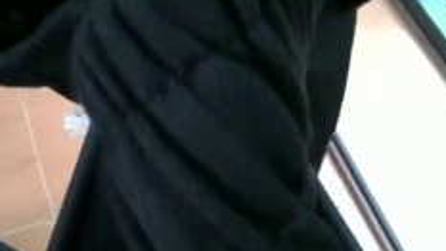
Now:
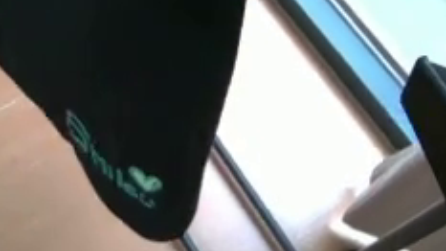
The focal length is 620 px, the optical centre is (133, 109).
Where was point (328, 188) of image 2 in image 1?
out of view
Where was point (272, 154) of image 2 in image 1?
out of view
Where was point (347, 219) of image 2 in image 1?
out of view
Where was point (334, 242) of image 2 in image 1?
out of view
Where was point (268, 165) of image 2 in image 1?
out of view
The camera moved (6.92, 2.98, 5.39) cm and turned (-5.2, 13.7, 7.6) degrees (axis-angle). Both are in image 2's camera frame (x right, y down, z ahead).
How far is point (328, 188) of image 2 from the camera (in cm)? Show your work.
Same point in image 1: out of view, so can't triangulate
Depth by eye ≈ 129.0 cm
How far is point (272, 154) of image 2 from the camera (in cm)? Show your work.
Same point in image 1: out of view, so can't triangulate
Depth by eye ≈ 131.2 cm
